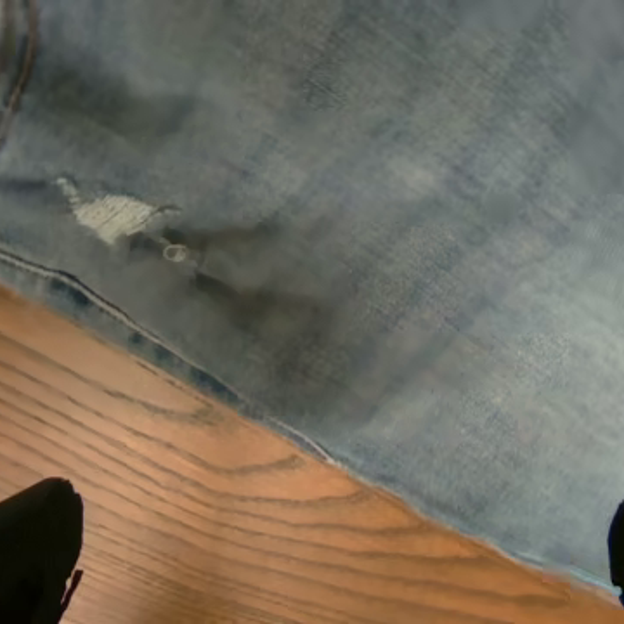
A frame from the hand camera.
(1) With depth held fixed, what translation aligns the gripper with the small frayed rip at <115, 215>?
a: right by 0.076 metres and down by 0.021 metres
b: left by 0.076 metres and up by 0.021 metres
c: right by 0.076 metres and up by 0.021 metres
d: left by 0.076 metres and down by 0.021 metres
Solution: b: left by 0.076 metres and up by 0.021 metres
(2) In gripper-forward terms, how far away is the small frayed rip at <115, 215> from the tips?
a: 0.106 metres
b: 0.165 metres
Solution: a: 0.106 metres
